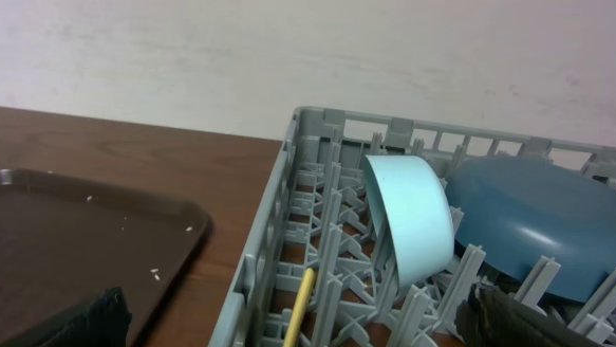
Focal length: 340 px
I need to center on the large grey plastic dishwasher rack at pixel (315,190). Shift left or right? Answer in a sentence.
Relative to the gripper, the large grey plastic dishwasher rack at pixel (315,190) is on the right.
Looking at the image, is the light blue cup situated on the gripper's left or right? Answer in a sentence.
Relative to my fingers, the light blue cup is on my right.
What is the projected distance from the fingertips to the large grey plastic dishwasher rack at pixel (315,190) along the approach direction (inches)? Answer in a sentence.
The along-axis distance from the fingertips to the large grey plastic dishwasher rack at pixel (315,190) works out to 13 in.
Estimate the distance between the camera and the light blue cup. I need it in inches. Answer in a sentence.
From where the picture was taken, the light blue cup is about 10 in away.
